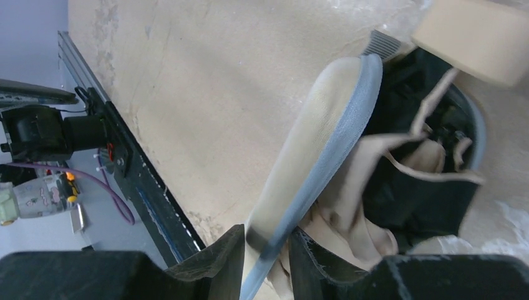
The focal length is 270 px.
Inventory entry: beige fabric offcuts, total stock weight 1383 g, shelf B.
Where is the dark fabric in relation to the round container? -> The dark fabric is in the round container.
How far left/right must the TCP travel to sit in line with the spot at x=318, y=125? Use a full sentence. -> The lateral move that lines the hand up with the spot at x=318, y=125 is 2.2 centimetres right.
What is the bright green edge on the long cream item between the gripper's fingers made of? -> The edge of the long cream item is light blue, not bright green, and its material can't be told for certain.
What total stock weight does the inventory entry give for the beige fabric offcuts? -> The entry gives a total stock weight of 1383 g.
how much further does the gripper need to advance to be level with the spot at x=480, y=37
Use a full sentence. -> To be level with the spot at x=480, y=37, the gripper must still advance 1.9 centimetres.
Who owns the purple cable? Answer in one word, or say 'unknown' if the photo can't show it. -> Unknown
